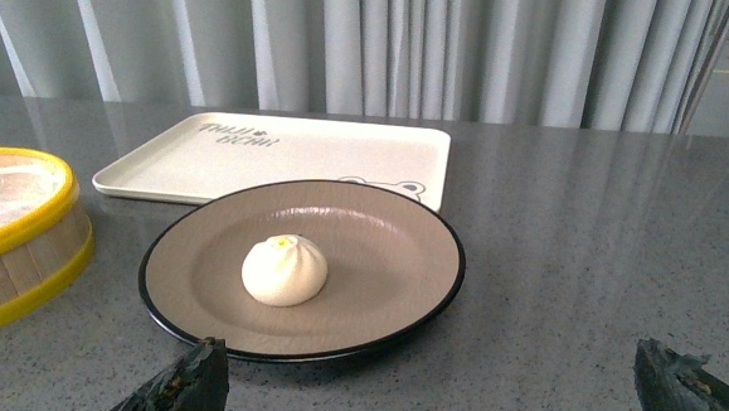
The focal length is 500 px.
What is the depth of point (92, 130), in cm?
71.3
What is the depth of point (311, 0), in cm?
72.4
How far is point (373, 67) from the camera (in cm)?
74.0
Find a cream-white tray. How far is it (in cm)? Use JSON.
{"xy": [213, 155], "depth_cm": 63.2}
